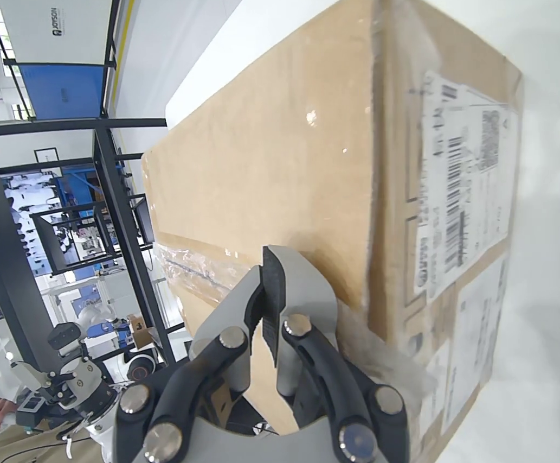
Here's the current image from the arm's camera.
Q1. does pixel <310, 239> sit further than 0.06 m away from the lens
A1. Yes

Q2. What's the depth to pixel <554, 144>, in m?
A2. 0.154 m

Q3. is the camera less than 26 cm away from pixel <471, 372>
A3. Yes

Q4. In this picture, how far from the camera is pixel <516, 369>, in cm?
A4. 19.6 cm

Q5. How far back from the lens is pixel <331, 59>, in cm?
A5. 9.2 cm

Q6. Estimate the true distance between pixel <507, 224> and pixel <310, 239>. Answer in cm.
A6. 14.9 cm

